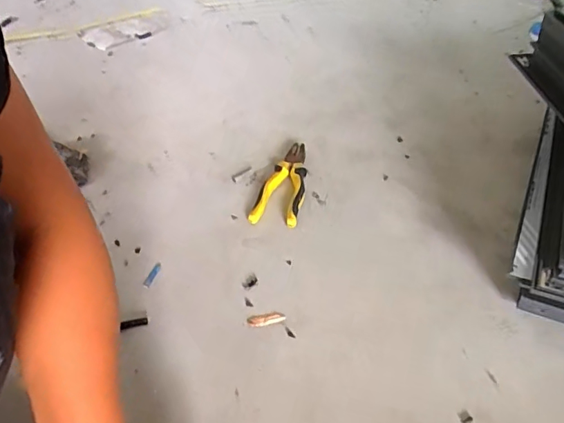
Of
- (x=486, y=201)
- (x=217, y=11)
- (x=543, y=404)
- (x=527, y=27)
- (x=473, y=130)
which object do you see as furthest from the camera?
(x=217, y=11)

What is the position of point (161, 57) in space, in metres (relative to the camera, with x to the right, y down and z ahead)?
(-0.282, -0.361, 1.153)

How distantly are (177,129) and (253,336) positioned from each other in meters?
0.493

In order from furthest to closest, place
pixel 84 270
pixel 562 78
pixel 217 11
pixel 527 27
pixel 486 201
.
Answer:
pixel 217 11 → pixel 527 27 → pixel 486 201 → pixel 562 78 → pixel 84 270

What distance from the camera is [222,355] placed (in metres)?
0.536

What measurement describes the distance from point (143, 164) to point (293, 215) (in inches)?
12.09

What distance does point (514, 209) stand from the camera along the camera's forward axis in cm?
63.9

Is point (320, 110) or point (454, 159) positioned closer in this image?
point (454, 159)

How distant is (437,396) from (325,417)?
0.115 metres

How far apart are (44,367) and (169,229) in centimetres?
40.3

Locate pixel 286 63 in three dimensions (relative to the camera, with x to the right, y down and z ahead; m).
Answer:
(0.010, -0.308, 1.004)

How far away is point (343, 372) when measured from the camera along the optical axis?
0.508m

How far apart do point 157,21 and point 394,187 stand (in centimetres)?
85.7

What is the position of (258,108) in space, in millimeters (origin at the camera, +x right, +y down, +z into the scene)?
(-46, -201, 951)

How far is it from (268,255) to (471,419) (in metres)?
0.312

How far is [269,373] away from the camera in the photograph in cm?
51.7

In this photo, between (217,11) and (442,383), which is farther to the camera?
(217,11)

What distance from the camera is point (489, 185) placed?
0.683 metres

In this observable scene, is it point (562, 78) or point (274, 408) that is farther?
point (562, 78)

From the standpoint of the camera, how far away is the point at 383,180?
2.468ft

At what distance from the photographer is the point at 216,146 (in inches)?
33.35

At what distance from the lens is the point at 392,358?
0.510 meters

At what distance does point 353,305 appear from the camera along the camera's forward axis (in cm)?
56.8
